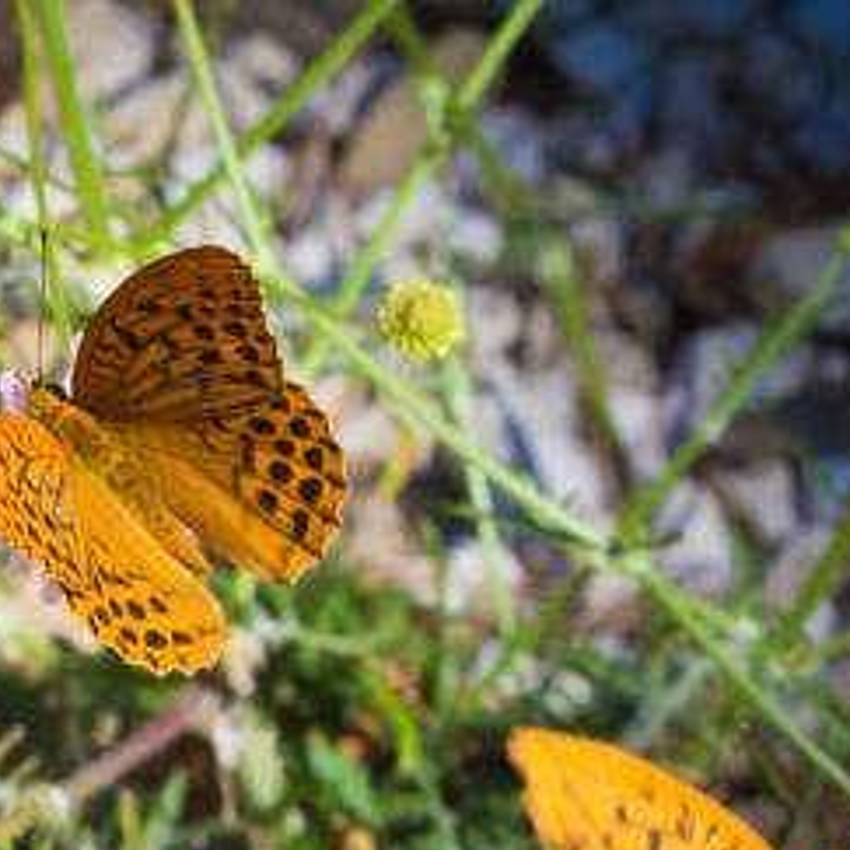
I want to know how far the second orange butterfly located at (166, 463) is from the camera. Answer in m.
0.207
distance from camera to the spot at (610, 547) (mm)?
222
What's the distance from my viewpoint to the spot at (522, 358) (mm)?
367
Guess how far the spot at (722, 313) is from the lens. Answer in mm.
375
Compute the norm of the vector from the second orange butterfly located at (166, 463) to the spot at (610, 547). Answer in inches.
2.4
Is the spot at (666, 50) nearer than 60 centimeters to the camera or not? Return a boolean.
true
